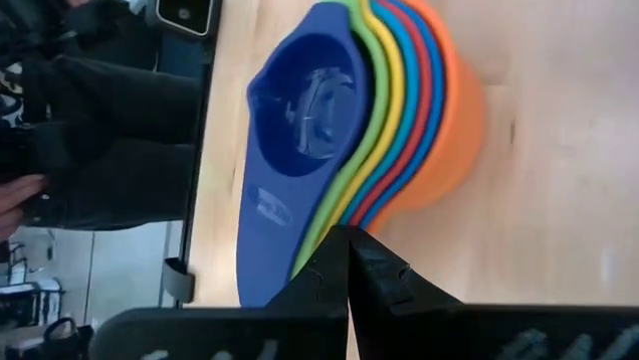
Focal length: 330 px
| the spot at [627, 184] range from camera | 110 millimetres |
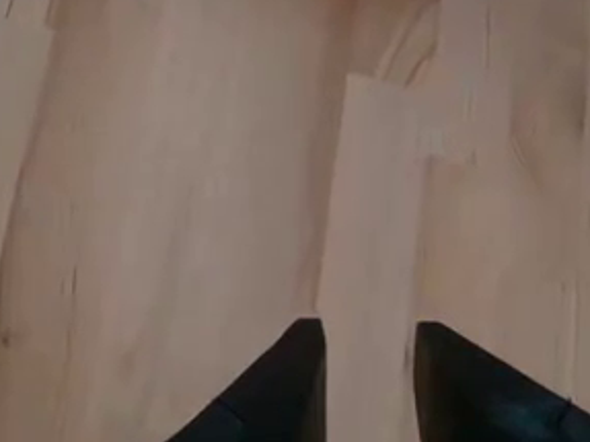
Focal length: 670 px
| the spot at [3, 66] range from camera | 301 millimetres |
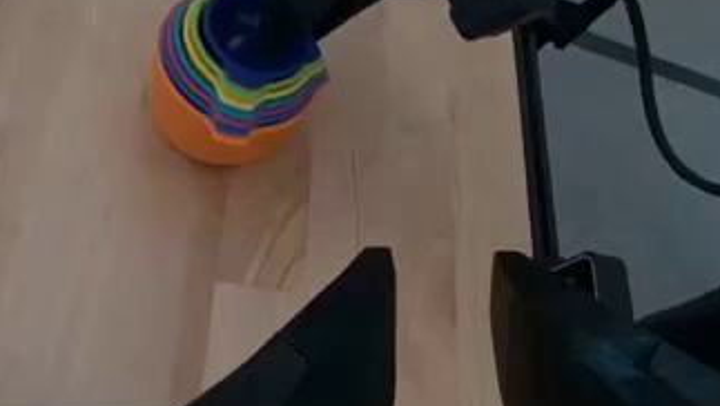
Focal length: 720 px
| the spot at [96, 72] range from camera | 393 millimetres |
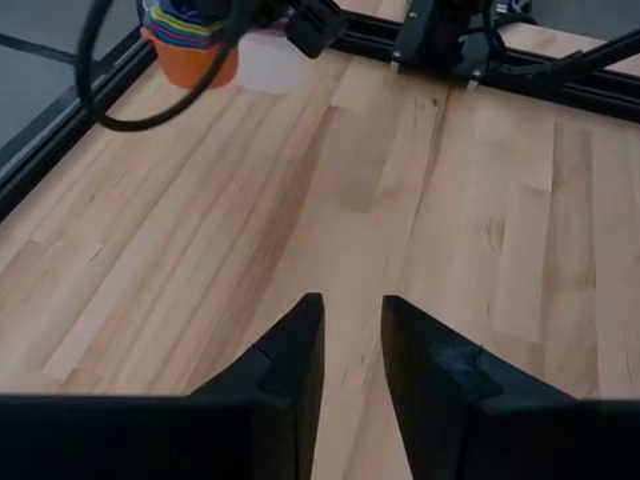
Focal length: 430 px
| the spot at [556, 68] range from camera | 540 millimetres |
